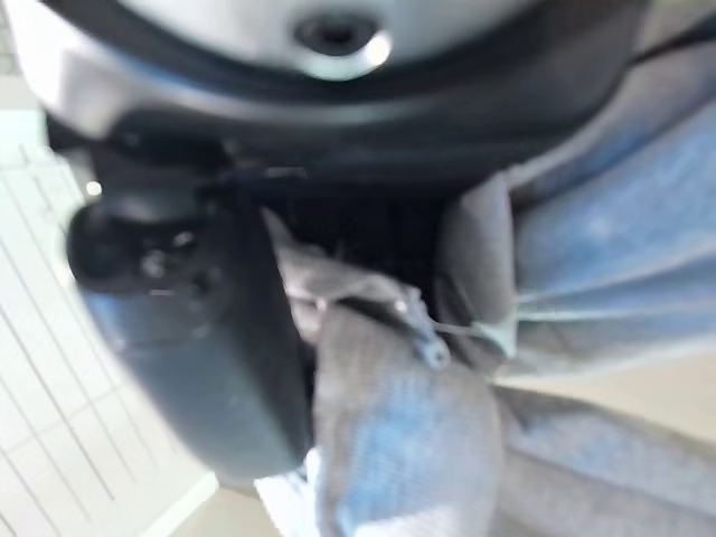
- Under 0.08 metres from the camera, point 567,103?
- yes
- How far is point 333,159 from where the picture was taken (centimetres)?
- That's 6.1 centimetres.
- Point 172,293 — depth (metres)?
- The camera is 0.054 metres from point 172,293.
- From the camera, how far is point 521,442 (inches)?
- I'd estimate 3.7 inches.
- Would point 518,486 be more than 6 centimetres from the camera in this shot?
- yes
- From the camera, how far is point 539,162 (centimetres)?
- Roughly 7.7 centimetres.
